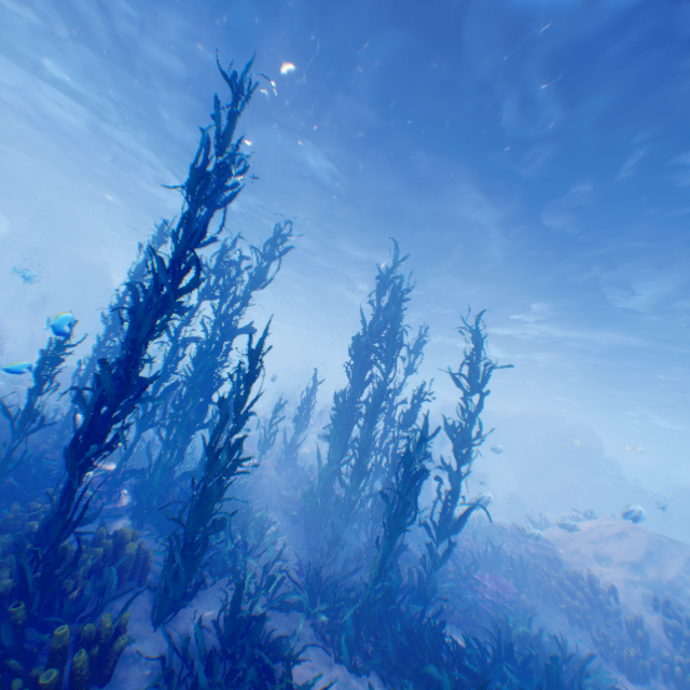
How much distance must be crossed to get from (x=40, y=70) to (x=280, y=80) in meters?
10.7

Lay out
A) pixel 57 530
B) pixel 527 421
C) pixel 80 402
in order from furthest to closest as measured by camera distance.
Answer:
pixel 527 421 → pixel 80 402 → pixel 57 530

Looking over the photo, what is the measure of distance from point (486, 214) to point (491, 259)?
10.9 ft

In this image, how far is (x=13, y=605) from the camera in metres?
4.10

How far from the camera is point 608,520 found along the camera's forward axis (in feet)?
42.0

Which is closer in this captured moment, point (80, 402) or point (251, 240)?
point (80, 402)

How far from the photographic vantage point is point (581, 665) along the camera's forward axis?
5.82 meters

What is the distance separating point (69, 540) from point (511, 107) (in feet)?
45.4

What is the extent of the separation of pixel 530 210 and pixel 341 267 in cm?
1243

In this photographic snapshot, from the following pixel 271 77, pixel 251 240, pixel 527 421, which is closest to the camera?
pixel 271 77

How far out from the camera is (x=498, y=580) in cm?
978

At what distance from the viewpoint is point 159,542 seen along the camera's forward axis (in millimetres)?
7180

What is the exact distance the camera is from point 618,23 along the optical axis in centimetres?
666

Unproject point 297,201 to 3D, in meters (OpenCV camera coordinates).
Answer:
(-2.29, -6.88, 16.48)

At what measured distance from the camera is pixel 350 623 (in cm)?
580

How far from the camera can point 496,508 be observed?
77.4 feet

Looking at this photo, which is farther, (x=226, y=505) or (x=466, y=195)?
(x=466, y=195)

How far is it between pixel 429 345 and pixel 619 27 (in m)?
28.4

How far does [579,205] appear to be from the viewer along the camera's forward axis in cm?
1124

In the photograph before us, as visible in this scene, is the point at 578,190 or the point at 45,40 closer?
the point at 578,190

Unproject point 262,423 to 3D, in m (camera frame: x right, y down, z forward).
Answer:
(-5.70, 5.40, 23.83)

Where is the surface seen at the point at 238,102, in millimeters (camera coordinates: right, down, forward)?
(-1588, -3620, 5160)

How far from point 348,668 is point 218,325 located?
7.28 m
